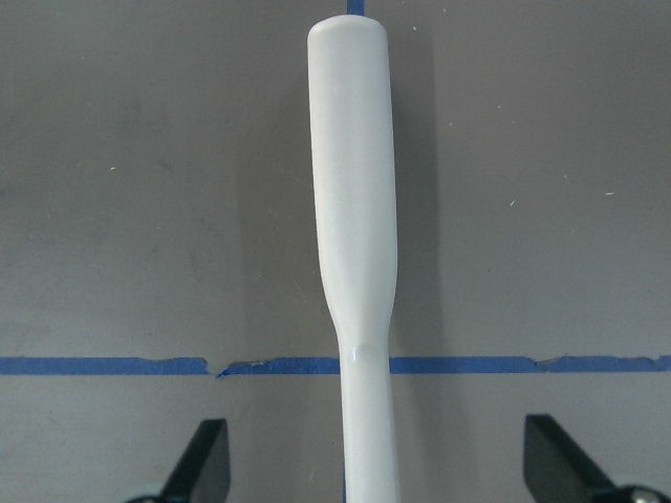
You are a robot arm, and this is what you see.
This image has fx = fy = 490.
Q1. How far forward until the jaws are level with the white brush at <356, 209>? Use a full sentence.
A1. The approach depth from the fingertips to the white brush at <356, 209> is about 3.0in.

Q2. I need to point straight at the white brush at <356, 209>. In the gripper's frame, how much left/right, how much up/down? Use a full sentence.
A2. The alignment correction needed for the white brush at <356, 209> in the tool frame is 0.1in left and 2.8in up.

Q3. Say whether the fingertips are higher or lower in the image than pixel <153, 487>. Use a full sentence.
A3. In the image, the fingertips appear higher than pixel <153, 487>.

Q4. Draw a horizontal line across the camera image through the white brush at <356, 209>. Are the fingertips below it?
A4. Yes.

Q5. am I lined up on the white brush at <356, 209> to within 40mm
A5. no

